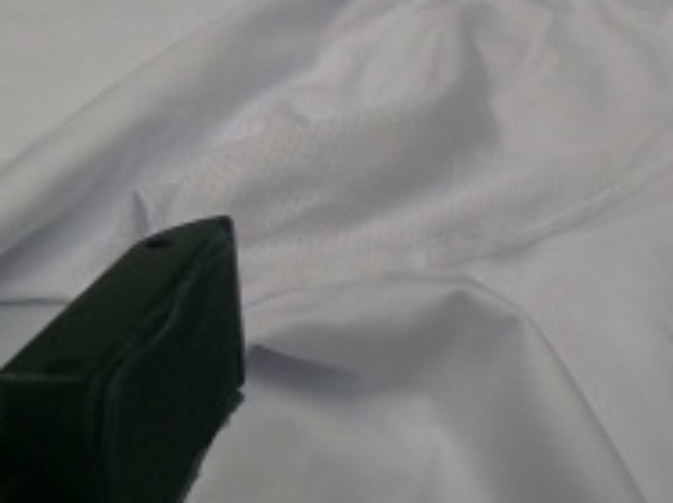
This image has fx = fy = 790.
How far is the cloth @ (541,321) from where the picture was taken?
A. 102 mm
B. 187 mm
B. 187 mm
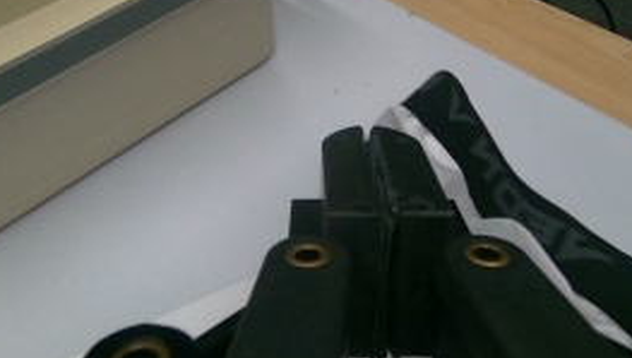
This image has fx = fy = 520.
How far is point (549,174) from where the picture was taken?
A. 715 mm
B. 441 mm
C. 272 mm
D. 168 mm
C. 272 mm
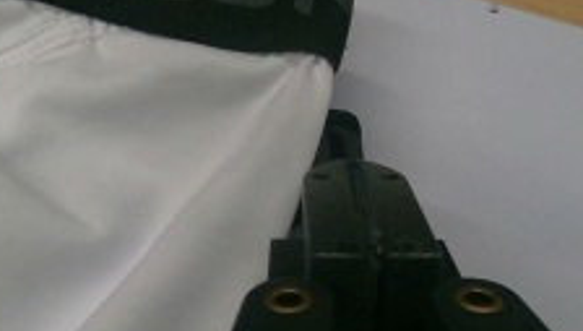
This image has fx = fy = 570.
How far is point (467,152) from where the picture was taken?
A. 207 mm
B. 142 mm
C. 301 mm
B. 142 mm
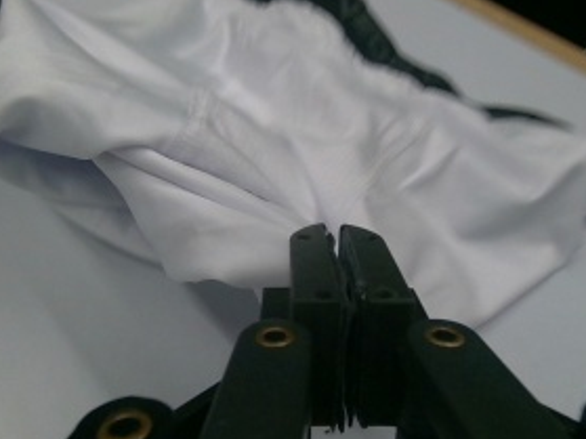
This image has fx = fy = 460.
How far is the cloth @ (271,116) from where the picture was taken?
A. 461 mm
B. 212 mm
B. 212 mm
